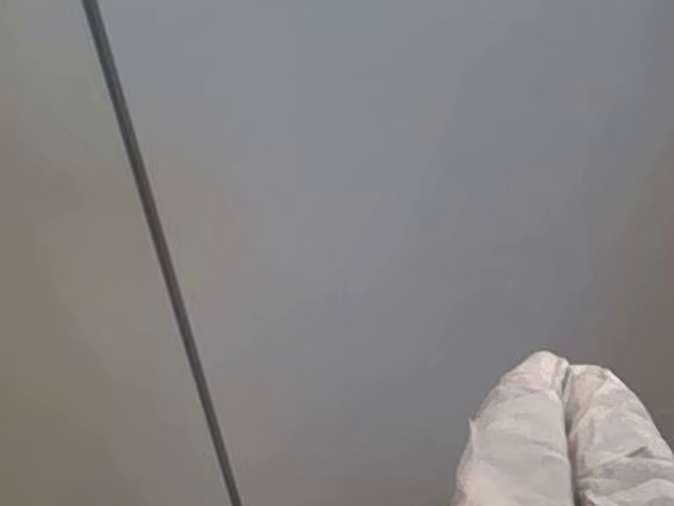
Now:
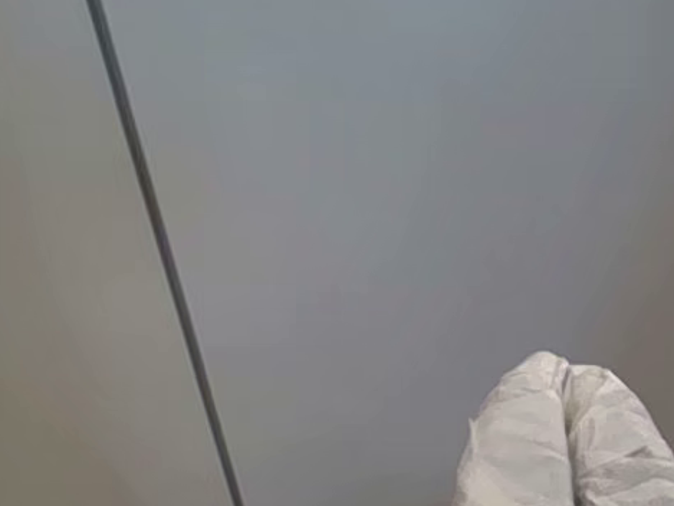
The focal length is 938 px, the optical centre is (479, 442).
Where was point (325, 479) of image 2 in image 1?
[306, 377]
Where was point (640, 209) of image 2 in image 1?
[659, 50]
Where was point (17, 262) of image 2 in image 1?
out of view
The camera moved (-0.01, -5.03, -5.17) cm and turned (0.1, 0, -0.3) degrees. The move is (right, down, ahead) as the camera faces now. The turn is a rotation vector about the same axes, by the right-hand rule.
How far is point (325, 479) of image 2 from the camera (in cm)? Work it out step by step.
Same point in image 1: (306, 377)
Lens distortion: small
Corrected for the turn = (306, 377) rotated by (-0.1, 0, 0.3) degrees = (306, 378)
Parallax in y = 378 - 479 = -101 px
Pixels from centre = 378 - 442 = -64 px
Depth = (focal length * move down - pixels from centre * move ahead) / parallax = (938 * (-5.03) - (-64) * (-5.17)) / (-101) = (-4718.14 - 330.88) / (-101) = -5049.02 / (-101) = 50.0 cm
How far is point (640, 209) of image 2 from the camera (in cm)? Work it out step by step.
Same point in image 1: (659, 50)
Lens distortion: small
Corrected for the turn = (659, 50) rotated by (-0.1, 0, 0.3) degrees = (661, 53)
Parallax in y = 53 - 209 = -156 px
Pixels from centre = 53 - 442 = -389 px
Depth = (focal length * move down - pixels from centre * move ahead) / parallax = (938 * (-5.03) - (-389) * (-5.17)) / (-156) = (-4718.14 - 2011.13) / (-156) = -6729.27 / (-156) = 43.1 cm
